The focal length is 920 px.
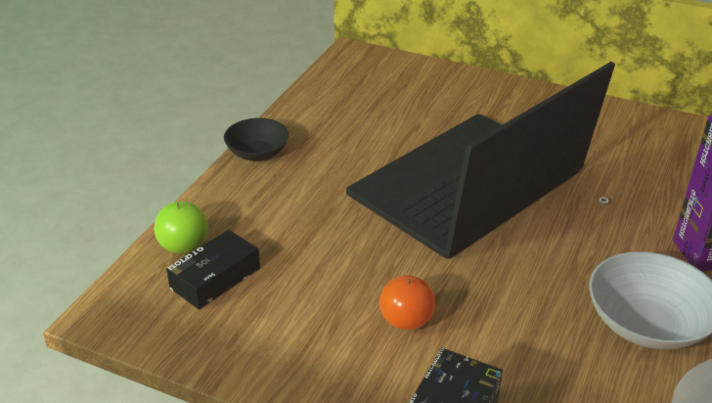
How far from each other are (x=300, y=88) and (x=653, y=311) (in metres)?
0.739

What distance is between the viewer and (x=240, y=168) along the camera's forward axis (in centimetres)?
143.4

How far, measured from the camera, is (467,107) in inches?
62.25

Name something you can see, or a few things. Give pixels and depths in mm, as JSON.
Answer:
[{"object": "bowl", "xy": [256, 138], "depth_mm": 1490}, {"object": "box", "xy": [213, 269], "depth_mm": 1191}]

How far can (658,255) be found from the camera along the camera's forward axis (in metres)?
1.202

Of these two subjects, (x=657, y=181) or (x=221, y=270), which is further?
(x=657, y=181)

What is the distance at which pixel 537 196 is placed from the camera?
1362 mm

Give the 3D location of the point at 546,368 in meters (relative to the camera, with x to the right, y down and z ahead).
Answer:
(0.230, 0.202, 1.110)

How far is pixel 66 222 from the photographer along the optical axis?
2452 millimetres

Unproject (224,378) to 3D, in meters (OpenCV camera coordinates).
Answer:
(-0.158, 0.212, 1.094)

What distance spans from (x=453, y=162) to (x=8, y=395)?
116.6 cm

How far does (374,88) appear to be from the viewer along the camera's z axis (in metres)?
1.629

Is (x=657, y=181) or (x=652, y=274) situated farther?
(x=657, y=181)

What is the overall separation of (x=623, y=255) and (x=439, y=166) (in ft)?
1.097

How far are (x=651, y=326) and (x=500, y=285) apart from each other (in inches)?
7.78

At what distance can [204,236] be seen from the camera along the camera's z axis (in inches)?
49.48

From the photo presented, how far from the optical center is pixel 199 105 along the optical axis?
9.600ft
